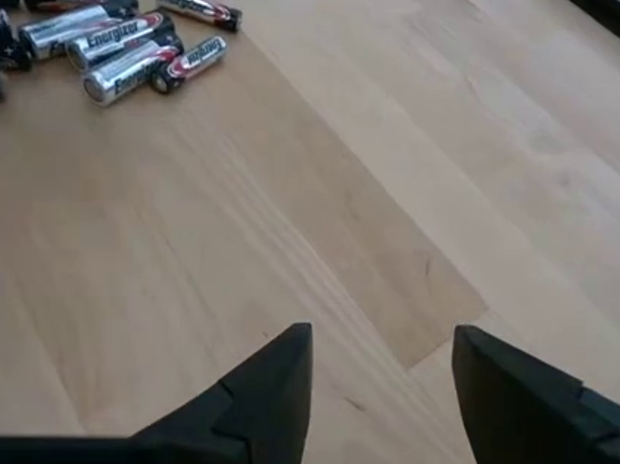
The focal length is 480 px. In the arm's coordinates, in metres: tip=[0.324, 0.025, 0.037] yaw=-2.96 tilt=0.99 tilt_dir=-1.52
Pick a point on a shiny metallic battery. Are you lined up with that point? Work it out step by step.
Shiny metallic battery: pixel (46, 34)
Spot straight below the gripper: (342, 410)
Gap right in the image ≈ -0.132 m
Gap up in the image ≈ 0.143 m
Image right, in the arm's axes = (cos(yaw), sin(yaw)) = (cos(-2.96), sin(-2.96)) = (-0.984, -0.181)
Image up, in the arm's axes = (-sin(yaw), cos(yaw)) = (0.181, -0.984)
Move = gap right × image right + gap up × image up = -0.132 × (-0.984, -0.181) + 0.143 × (0.181, -0.984) = (0.156, -0.117) m
Goal = tip + move = (0.324, 0.025) + (0.156, -0.117) = (0.480, -0.092) m
Length of the move = √(0.156² + (-0.117)²) = 0.195 m
Lined up (within 0.02 m)? 0.195 ≥ 0.02, so no
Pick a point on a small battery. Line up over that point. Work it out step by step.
Small battery: pixel (94, 47)
Spot straight below the gripper: (342, 410)
Gap right in the image ≈ -0.112 m
Gap up in the image ≈ 0.143 m
Image right, in the arm's axes = (cos(yaw), sin(yaw)) = (cos(-2.96), sin(-2.96)) = (-0.984, -0.181)
Image up, in the arm's axes = (-sin(yaw), cos(yaw)) = (0.181, -0.984)
Move = gap right × image right + gap up × image up = -0.112 × (-0.984, -0.181) + 0.143 × (0.181, -0.984) = (0.136, -0.120) m
Goal = tip + move = (0.324, 0.025) + (0.136, -0.120) = (0.460, -0.095) m
Length of the move = √(0.136² + (-0.120)²) = 0.181 m
Lined up to begin with (within 0.02 m)? 0.181 ≥ 0.02, so no
